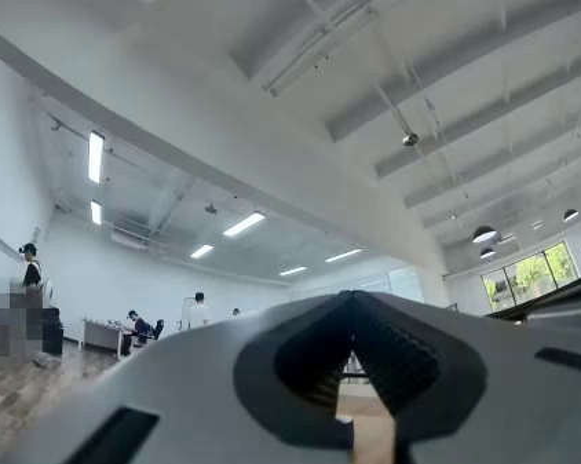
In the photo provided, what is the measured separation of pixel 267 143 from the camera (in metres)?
1.97

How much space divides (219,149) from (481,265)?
7.76 m

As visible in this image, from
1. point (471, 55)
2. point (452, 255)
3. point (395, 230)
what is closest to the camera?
point (471, 55)

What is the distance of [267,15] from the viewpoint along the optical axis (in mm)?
1422

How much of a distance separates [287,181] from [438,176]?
12.567 ft

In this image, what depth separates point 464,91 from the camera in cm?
195.2

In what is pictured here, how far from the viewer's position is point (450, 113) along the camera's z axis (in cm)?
238.0

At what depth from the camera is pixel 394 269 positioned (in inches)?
223.02

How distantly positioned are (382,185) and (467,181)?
212.0 cm

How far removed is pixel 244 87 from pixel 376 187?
288.7 cm

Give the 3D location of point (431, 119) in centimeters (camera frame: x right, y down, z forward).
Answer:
(224.2, -180.5, 250.4)

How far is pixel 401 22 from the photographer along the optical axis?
1309 millimetres

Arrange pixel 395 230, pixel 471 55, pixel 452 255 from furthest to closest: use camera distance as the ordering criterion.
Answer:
pixel 452 255 > pixel 395 230 > pixel 471 55

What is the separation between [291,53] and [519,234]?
7.71 m

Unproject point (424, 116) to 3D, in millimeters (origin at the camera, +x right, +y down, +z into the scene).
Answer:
(2087, -1820, 2487)

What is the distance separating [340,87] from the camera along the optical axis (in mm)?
2189

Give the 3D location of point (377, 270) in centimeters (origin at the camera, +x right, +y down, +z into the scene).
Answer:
(260.4, 126.5, 603.8)

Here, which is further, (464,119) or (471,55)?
(464,119)

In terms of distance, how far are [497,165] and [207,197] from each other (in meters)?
6.40

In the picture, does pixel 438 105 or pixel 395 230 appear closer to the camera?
pixel 438 105

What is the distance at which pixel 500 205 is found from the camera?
4.09 m

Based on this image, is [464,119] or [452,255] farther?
[452,255]

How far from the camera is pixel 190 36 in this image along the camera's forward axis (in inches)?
59.26
